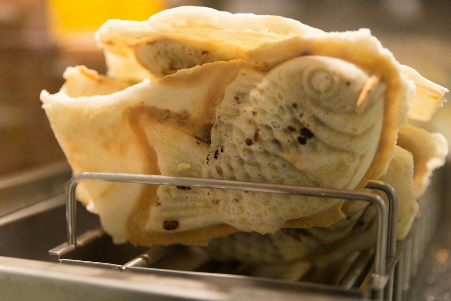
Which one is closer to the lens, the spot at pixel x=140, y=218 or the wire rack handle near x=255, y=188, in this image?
The wire rack handle near x=255, y=188.
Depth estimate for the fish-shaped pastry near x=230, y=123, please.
27.5 cm.
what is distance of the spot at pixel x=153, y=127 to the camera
28.9 cm.
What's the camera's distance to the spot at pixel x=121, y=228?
31.5 cm.
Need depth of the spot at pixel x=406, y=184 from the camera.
29.5 cm.
